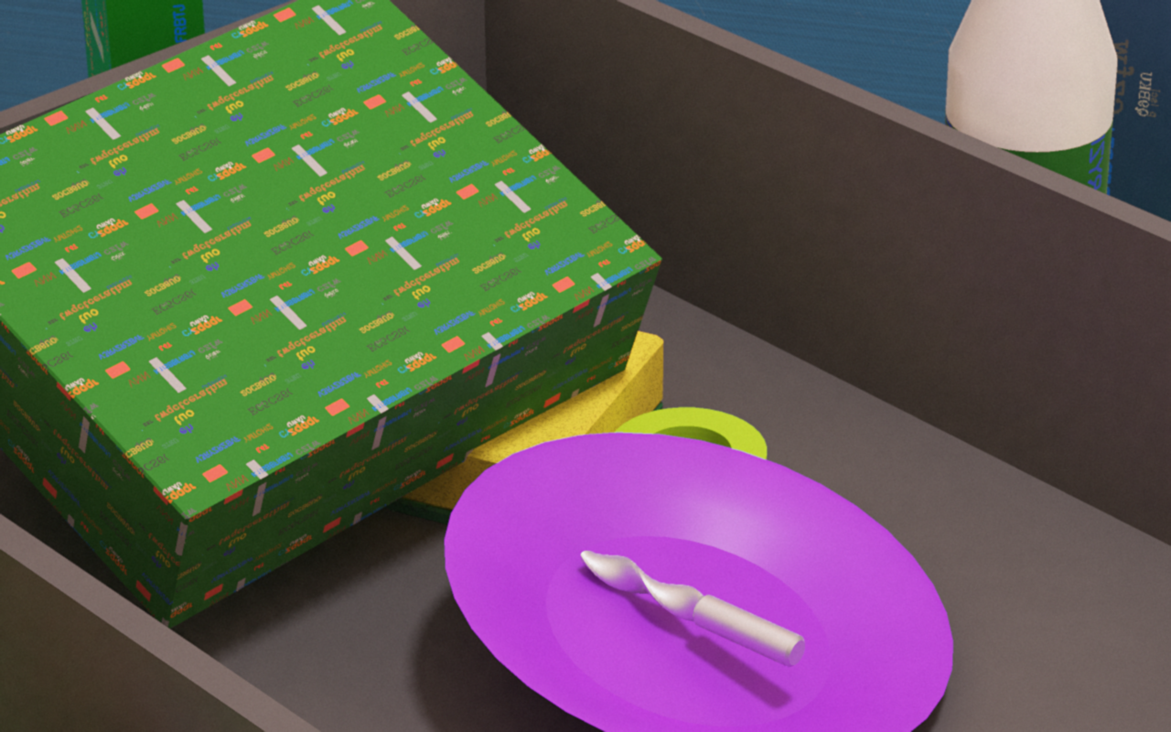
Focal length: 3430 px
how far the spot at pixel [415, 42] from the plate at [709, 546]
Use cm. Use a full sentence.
In the real scene, the spot at pixel [415, 42] and the plate at [709, 546] are separated by 21.8 centimetres, point to point.
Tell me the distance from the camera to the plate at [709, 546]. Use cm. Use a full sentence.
The camera is separated from the plate at [709, 546] by 117.2 centimetres.
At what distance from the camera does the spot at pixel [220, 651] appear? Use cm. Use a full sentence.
From where the picture was taken, the spot at pixel [220, 651] is about 115.0 centimetres away.
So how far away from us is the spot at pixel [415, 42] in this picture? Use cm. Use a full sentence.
The depth at the spot at pixel [415, 42] is 124.1 centimetres.
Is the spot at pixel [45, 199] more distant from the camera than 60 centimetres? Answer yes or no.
yes
